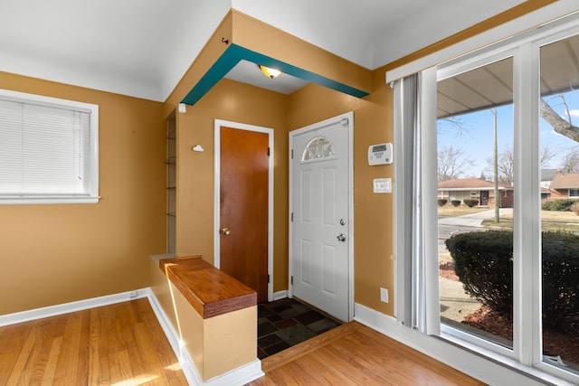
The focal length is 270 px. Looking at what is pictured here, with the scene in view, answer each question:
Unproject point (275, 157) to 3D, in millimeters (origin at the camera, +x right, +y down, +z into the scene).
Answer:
(-187, -469, 3629)

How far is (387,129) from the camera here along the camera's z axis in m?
2.41

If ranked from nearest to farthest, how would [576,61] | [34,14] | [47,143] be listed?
[576,61]
[34,14]
[47,143]

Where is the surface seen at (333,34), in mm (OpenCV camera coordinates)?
(351, -1266, 2182)

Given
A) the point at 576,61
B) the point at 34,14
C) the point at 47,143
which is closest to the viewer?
the point at 576,61

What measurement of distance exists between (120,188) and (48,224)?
75 cm

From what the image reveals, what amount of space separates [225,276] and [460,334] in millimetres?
1882

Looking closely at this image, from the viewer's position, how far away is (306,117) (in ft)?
11.3

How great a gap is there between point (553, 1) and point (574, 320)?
1.82 metres

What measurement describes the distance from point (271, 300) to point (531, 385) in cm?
256

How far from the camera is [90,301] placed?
3043mm

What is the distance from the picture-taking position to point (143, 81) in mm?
3291

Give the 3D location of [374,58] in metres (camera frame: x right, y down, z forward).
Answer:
(0.79, -1.24, 2.51)

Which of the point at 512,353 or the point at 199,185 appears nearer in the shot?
the point at 512,353

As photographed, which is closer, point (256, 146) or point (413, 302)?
point (413, 302)

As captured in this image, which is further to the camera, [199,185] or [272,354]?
[199,185]

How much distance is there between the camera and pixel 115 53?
2672 mm

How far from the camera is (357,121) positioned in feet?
8.93

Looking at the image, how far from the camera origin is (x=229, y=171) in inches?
129

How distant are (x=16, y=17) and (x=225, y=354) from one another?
9.82 feet

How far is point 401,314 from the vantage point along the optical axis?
221cm

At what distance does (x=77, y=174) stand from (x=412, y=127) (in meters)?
3.42

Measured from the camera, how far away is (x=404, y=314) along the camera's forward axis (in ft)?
7.16
